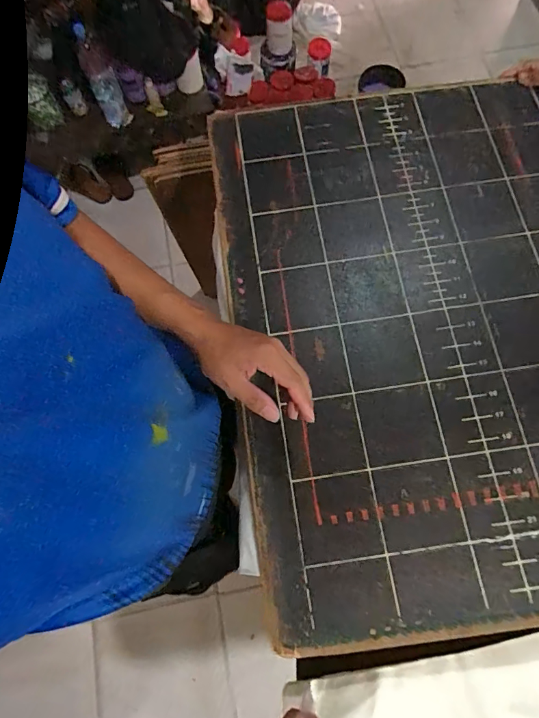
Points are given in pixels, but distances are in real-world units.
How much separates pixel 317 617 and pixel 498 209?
2.048 feet

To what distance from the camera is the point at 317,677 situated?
56.6 cm

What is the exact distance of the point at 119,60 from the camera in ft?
4.68

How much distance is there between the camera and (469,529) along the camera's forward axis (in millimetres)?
495

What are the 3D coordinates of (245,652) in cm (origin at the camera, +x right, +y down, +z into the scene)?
(-7.7, 92.5, 129.4)

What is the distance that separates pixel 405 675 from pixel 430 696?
0.04m

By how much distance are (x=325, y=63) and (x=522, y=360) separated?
5.867 ft

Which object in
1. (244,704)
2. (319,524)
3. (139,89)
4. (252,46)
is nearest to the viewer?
(319,524)

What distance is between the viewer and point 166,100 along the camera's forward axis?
151.9cm

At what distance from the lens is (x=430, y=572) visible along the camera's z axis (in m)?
0.48

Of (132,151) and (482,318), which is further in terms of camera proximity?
(132,151)

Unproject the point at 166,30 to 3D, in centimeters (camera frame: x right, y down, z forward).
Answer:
(-34.2, -109.1, 136.2)

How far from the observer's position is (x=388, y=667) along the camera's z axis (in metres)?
0.55

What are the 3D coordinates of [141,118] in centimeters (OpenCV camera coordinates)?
(-48.6, -91.0, 155.3)

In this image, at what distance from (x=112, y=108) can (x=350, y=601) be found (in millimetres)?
1688

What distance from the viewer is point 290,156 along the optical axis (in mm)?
669

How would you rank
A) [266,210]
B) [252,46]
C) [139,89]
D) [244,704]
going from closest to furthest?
[266,210] < [244,704] < [139,89] < [252,46]

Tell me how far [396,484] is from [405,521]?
4.4 centimetres

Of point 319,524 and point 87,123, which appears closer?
point 319,524

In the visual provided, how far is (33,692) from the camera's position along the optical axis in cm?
121.4

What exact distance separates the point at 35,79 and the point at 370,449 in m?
1.72

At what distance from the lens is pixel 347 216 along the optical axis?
63.7cm

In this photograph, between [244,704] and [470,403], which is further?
[244,704]
